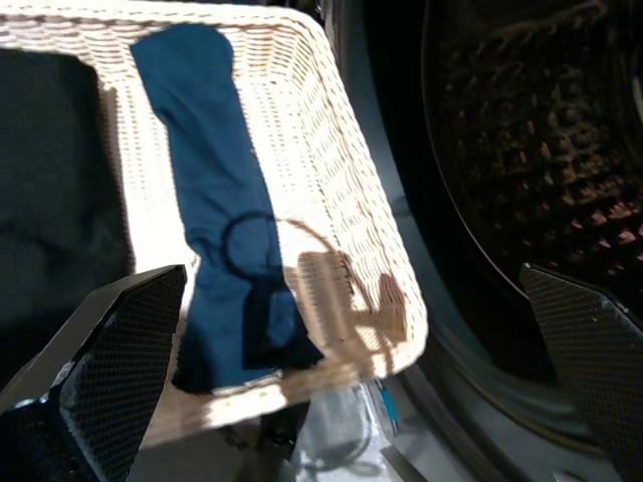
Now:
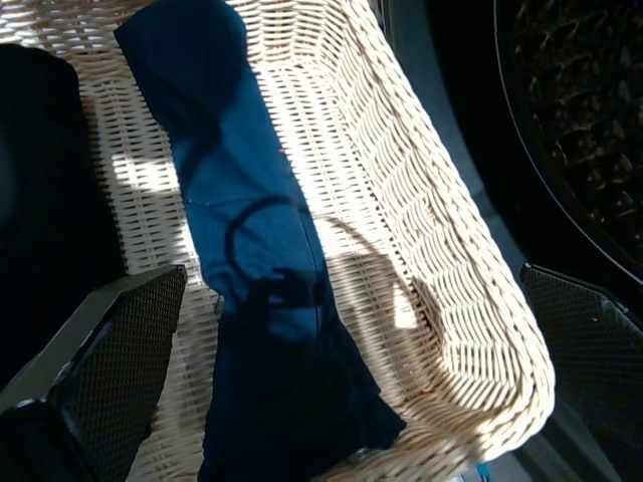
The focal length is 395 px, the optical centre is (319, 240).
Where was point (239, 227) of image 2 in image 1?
[216, 206]
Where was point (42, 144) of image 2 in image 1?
[69, 127]
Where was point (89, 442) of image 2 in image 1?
on the gripper
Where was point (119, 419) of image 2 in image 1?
on the gripper
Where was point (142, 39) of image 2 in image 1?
[151, 54]
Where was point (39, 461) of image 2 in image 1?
on the gripper
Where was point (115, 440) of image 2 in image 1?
on the gripper
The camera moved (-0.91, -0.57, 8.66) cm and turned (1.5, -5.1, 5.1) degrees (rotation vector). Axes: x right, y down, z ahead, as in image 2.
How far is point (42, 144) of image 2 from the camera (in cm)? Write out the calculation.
Match in image 1: (69, 127)
Lens distortion: small
With the camera's turn undone = (69, 127) rotated by (-1.5, 5.1, -5.1) degrees = (109, 163)
Parallax in x = 109 - 42 = 67 px
Pixels from centre = 109 - 319 = -210 px
Depth = (focal length * move right - pixels from centre * move ahead) / parallax = (395 * (-0.91) - (-210) * 8.66) / 67 = (-359.45 - (-1818.6)) / 67 = 1459.15 / 67 = 21.8 cm
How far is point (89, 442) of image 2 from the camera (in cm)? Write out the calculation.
Match in image 1: it moves with the camera, so can't triangulate
Depth by eye ≈ 6.6 cm
